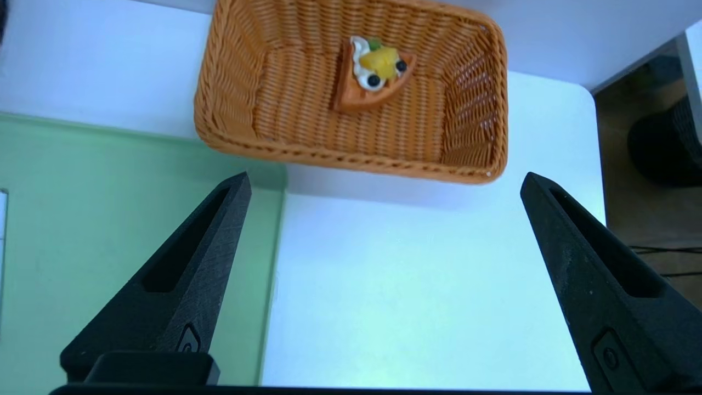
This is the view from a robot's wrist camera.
The real-world distance between pixel (483, 89) and pixel (491, 74) is approximately 1.6 cm.
The depth at pixel (491, 74) is 37.8 cm.
Between pixel (368, 136) and pixel (9, 230), the distance is 36.8 cm.
Going straight from pixel (481, 45) to pixel (665, 111) covers 133.9 cm.
Of pixel (368, 136) and pixel (665, 111), the camera is closer to pixel (368, 136).
